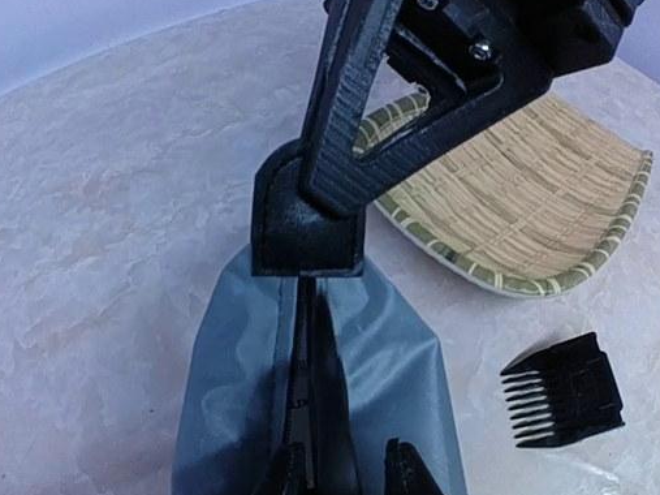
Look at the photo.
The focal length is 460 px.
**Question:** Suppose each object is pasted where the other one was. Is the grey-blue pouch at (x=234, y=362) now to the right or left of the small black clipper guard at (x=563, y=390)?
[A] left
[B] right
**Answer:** B

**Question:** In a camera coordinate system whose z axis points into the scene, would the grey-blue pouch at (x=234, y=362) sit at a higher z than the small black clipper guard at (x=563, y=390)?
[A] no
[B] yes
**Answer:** A

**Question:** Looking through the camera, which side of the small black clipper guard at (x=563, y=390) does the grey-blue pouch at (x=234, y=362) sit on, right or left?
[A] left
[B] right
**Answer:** A

